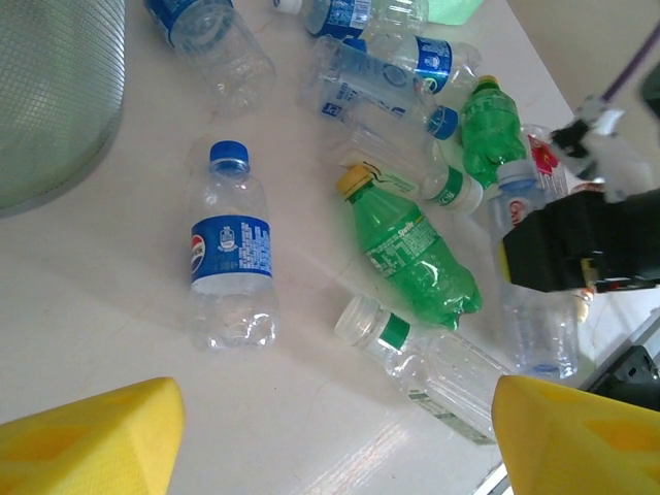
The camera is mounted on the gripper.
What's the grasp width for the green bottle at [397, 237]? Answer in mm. Somewhere near 57 mm.
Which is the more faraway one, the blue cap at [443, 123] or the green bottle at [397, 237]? I'd go with the blue cap.
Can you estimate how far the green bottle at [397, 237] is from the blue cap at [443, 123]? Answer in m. 0.161 m or so.
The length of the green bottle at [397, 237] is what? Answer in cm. It's about 15.2 cm long.
